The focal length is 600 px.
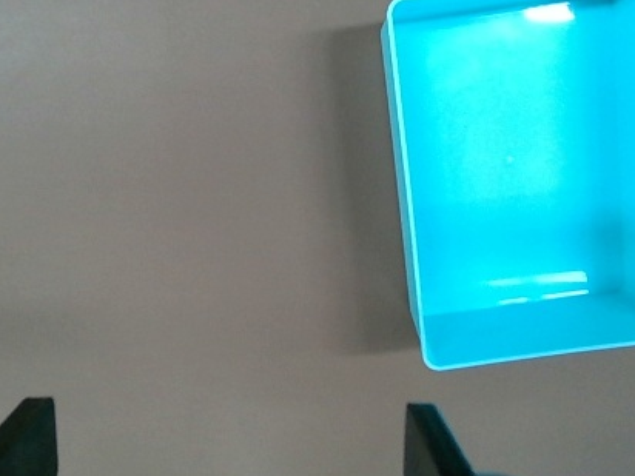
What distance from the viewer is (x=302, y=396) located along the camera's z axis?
654 mm

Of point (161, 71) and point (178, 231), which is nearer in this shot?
point (161, 71)

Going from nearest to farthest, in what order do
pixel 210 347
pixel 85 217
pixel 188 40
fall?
pixel 188 40 → pixel 85 217 → pixel 210 347

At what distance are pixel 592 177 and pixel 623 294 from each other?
12.5cm

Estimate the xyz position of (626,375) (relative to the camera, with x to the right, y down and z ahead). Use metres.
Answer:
(0.326, 0.144, 0.664)

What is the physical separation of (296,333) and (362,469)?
6.88 inches

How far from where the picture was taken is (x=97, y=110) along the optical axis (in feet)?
1.871

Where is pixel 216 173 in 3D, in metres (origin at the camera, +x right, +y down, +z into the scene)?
(-0.102, -0.065, 0.591)

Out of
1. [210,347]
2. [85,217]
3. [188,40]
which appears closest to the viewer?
[188,40]

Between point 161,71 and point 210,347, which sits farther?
point 210,347

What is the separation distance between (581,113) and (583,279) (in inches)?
6.71

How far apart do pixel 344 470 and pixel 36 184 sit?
0.451m

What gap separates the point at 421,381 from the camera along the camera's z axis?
65.5 cm

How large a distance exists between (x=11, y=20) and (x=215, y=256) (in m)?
0.306

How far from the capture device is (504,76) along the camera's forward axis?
582 mm

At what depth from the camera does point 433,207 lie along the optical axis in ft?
2.002

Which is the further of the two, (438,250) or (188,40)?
(438,250)

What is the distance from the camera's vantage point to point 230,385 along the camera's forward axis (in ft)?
2.122

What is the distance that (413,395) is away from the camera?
659mm

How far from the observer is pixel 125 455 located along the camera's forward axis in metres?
0.661

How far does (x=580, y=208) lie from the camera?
61.8 cm

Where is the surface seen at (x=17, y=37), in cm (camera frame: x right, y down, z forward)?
(-29.3, -19.6, 55.0)

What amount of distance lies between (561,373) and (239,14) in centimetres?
49.9
